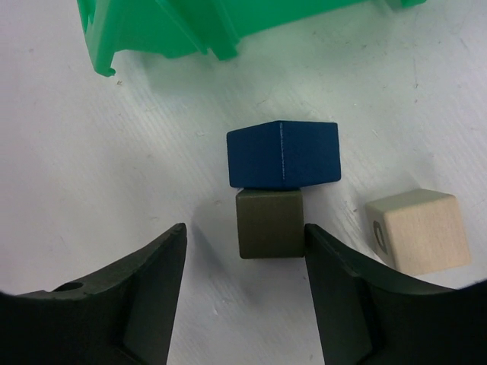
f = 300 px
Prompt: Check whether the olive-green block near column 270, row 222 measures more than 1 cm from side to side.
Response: Yep

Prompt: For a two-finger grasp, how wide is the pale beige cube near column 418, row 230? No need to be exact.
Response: 4 cm

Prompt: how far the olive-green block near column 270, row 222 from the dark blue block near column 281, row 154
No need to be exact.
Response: 3 cm

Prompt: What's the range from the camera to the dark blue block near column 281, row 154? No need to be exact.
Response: 13 cm

